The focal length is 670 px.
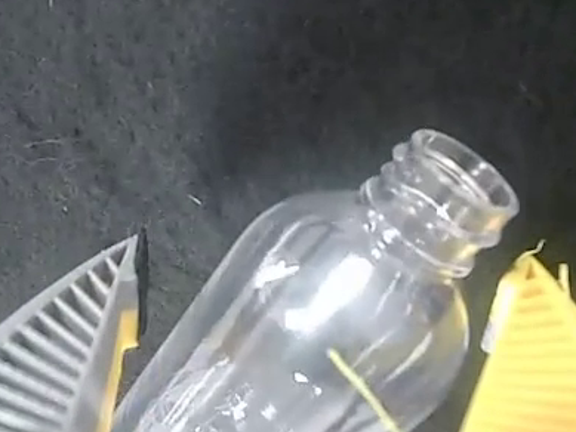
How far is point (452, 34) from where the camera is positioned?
4.71 inches

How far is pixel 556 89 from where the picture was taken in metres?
0.118

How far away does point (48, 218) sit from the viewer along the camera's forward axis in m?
0.171

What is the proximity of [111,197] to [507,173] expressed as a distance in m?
0.089

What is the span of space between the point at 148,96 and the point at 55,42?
0.027 metres

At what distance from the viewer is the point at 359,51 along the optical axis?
126 millimetres

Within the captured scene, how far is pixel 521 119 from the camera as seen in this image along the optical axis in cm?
12.2

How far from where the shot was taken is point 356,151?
0.134 meters

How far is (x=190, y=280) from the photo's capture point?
0.162 meters

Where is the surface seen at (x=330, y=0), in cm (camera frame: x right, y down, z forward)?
(0.8, -4.0, 12.4)

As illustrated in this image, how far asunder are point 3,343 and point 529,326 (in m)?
0.081

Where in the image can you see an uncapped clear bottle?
[325, 338]

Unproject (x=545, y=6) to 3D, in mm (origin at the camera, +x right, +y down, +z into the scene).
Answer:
(42, -34, 113)

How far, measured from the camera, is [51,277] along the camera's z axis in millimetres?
178

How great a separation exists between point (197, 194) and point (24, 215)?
0.180 ft

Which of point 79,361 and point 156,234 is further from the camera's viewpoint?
point 156,234

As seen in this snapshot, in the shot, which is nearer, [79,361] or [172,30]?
[79,361]
